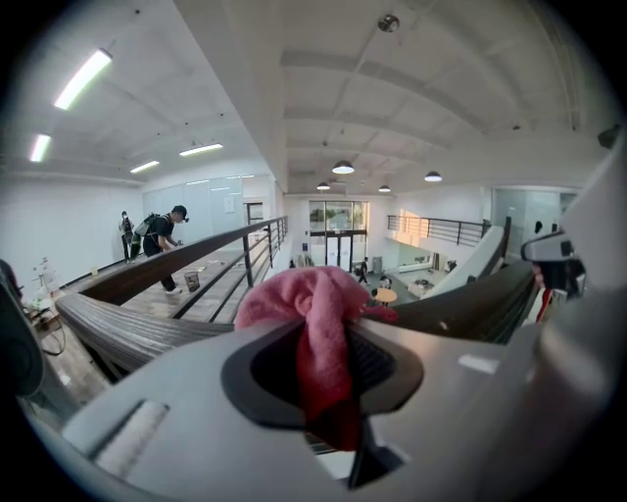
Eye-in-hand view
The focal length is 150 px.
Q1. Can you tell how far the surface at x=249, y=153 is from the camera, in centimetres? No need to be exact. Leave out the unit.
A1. 382

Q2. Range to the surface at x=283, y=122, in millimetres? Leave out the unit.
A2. 3126

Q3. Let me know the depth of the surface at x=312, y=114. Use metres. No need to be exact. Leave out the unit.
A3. 2.92

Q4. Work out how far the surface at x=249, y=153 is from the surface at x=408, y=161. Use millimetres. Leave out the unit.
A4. 6184

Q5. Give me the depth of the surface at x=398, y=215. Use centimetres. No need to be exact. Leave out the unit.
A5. 726

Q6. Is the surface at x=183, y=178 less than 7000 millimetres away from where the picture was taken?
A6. Yes.

